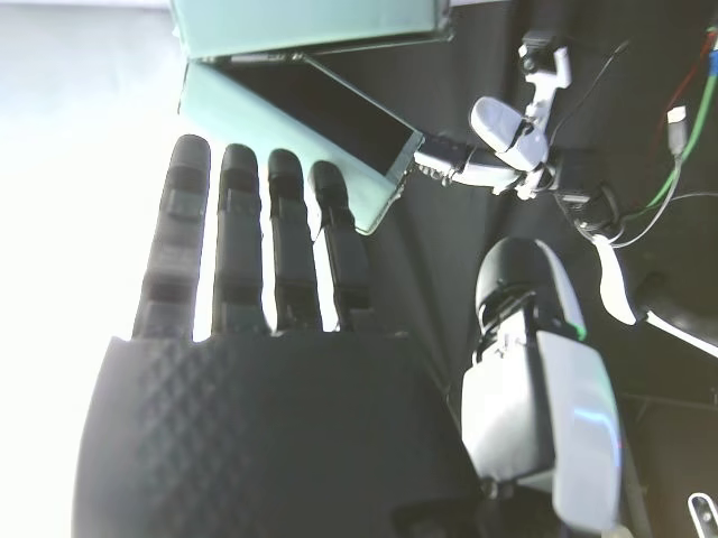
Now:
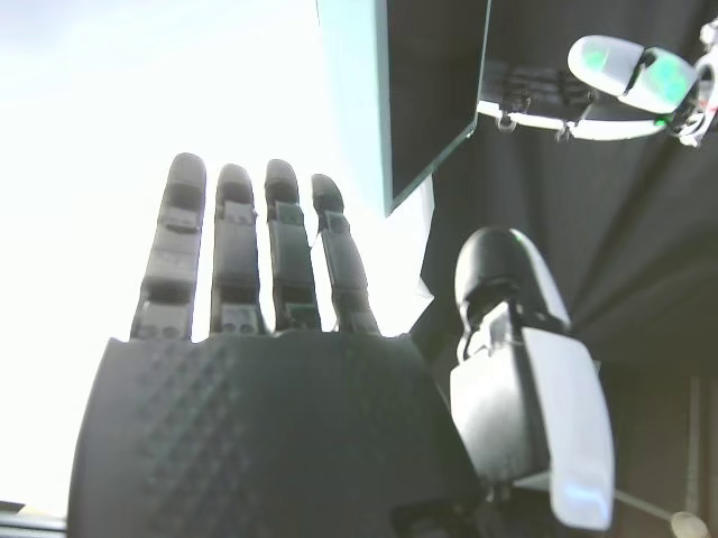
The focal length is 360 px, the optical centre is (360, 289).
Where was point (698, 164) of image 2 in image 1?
[536, 202]
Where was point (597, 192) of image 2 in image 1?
[465, 234]
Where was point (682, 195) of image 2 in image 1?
[531, 228]
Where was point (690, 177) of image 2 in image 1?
[533, 213]
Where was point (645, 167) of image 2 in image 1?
[498, 209]
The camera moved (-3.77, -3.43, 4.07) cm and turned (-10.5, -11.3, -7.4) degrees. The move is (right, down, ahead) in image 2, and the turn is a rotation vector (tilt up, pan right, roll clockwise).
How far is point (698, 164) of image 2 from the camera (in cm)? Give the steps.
In image 1: (536, 202)
Lens distortion: too large to triangulate
Depth by eye ≈ 53.6 cm
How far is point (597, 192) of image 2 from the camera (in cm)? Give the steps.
In image 1: (465, 234)
Lens distortion: too large to triangulate
Depth by eye ≈ 60.7 cm
